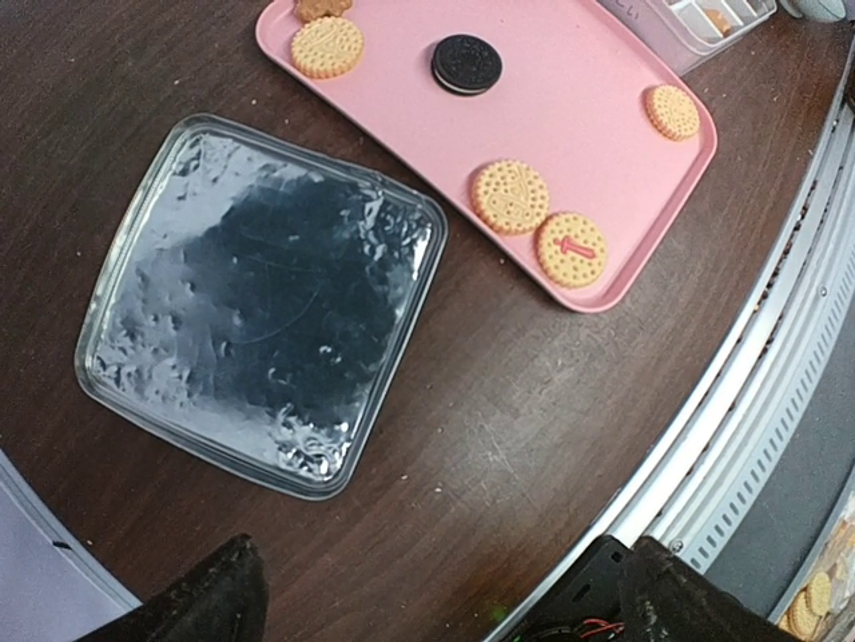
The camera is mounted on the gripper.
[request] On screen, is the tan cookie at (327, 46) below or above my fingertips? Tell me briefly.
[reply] The tan cookie at (327, 46) appears above the fingertips in the photo.
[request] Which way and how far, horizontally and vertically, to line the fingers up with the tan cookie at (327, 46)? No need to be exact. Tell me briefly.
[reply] Jog 0.07 metres left and 0.15 metres up.
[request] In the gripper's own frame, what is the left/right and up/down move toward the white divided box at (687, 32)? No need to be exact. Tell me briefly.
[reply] Move 0.18 metres right and 0.19 metres up.
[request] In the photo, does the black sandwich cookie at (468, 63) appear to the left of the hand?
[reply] no
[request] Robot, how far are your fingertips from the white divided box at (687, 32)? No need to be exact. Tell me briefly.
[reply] It's 0.36 metres.
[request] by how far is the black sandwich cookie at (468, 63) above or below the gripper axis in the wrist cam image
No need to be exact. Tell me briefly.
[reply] A correction of 0.14 metres up.
